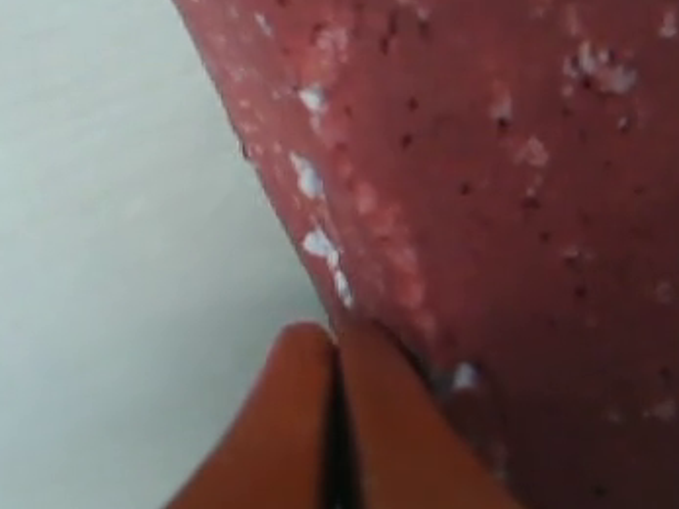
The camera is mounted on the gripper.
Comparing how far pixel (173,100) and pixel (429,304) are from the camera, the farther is pixel (173,100).
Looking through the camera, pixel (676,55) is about 11.0 cm away.
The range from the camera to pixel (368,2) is 10.4 cm.
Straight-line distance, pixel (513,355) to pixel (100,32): 10.3 cm.
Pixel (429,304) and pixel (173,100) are 8.7 cm apart.
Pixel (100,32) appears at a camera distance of 17.1 cm.
